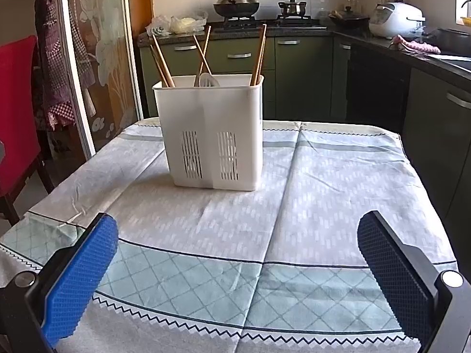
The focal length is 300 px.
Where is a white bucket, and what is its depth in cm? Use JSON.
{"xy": [211, 127], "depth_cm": 38.8}
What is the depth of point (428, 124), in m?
0.929
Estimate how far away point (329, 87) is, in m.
1.961
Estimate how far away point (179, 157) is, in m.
0.422
